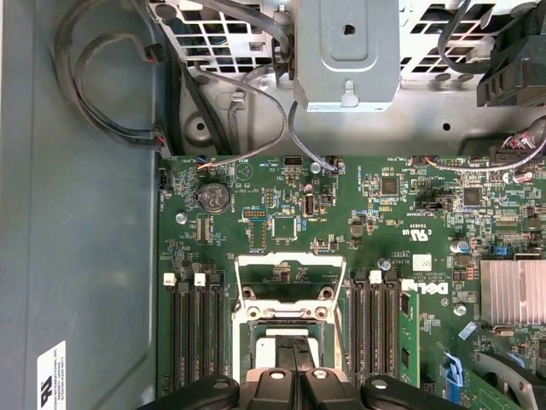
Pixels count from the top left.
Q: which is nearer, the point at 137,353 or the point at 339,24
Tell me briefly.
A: The point at 339,24, by the look of it.
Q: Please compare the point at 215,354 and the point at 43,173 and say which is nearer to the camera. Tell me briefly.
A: That would be the point at 43,173.
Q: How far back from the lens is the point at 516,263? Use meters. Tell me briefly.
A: Maybe 0.224 m.
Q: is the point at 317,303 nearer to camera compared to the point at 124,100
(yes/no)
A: No.
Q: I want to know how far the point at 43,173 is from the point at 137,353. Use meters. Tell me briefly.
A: Roughly 0.134 m.
